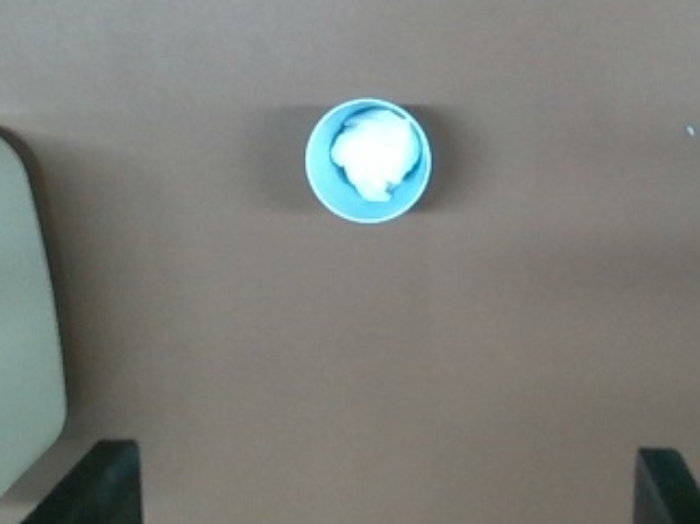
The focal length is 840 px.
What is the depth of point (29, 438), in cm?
55.4
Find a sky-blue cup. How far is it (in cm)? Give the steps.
Position in the image: (328, 178)
Opposite edges: (306, 160), (430, 160)
Span in pixels = 430 - 306 = 124 px
True span ~ 8.1 cm
Depth = focal length * true span / span in pixels = 840 * 8.1 / 124 = 54.9 cm
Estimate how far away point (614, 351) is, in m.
0.62
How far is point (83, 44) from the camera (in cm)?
58.9
